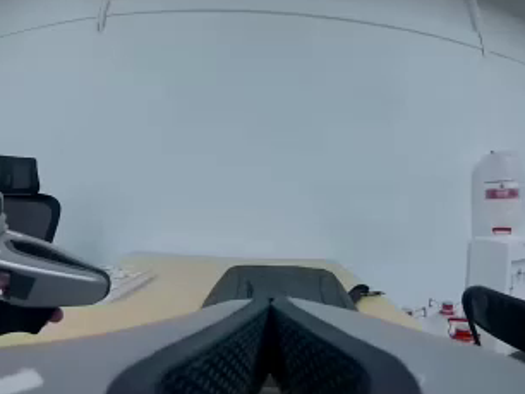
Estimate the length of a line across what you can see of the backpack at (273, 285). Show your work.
Physical span ≈ 32.3 cm
Opposite edges: (215, 284), (344, 287)
Apparent span = √((344 − 215)² + (287 − 284)²) = 129 px
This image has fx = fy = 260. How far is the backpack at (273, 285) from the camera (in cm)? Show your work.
Distance = focal length × physical span ÷ apparent span = 260 × 32.3 ÷ 129 = 65.1 cm
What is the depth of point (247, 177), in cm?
120.1
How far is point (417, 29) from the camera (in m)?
1.32
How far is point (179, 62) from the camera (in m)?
1.22
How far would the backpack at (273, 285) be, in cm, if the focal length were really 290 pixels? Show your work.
Distance = focal length × physical span ÷ apparent span = 290 × 32.3 ÷ 129 = 72.6 cm
